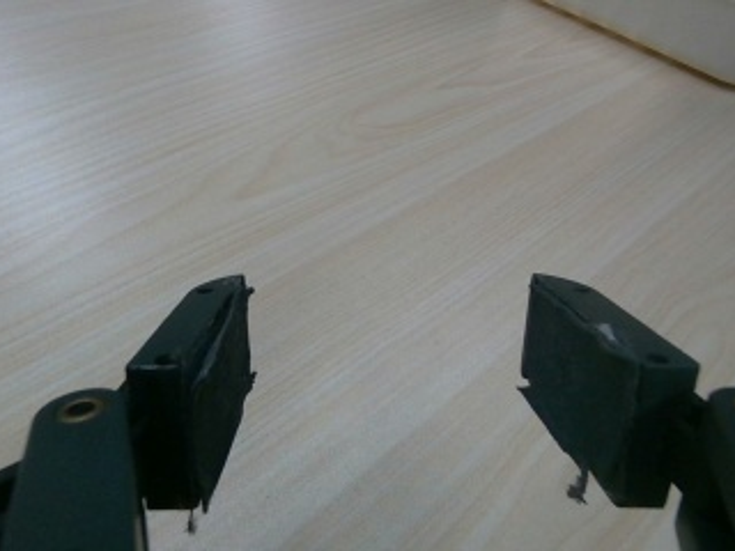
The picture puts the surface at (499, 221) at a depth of twenty-four centimetres.
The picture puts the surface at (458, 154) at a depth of twenty-seven centimetres.
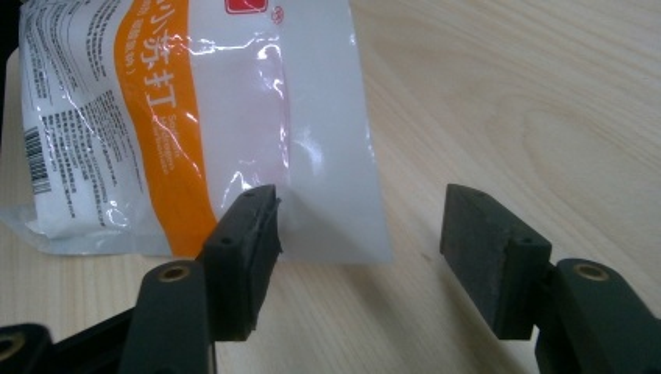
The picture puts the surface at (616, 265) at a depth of ten centimetres.
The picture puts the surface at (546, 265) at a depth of seven centimetres.
